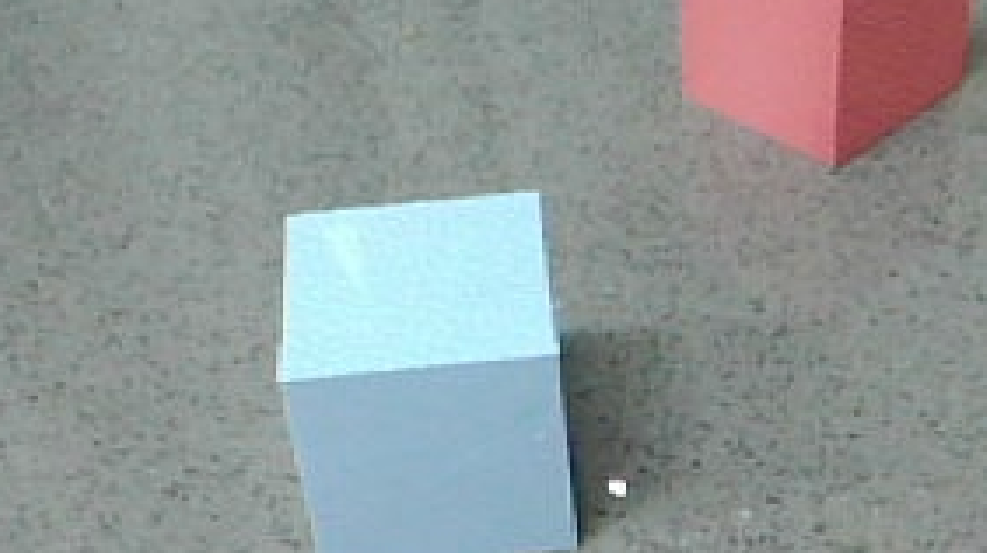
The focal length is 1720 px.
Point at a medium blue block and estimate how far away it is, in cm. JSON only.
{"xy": [418, 369], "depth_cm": 36.2}
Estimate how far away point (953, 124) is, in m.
0.515
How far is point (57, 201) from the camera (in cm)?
52.1
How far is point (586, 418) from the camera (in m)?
0.435
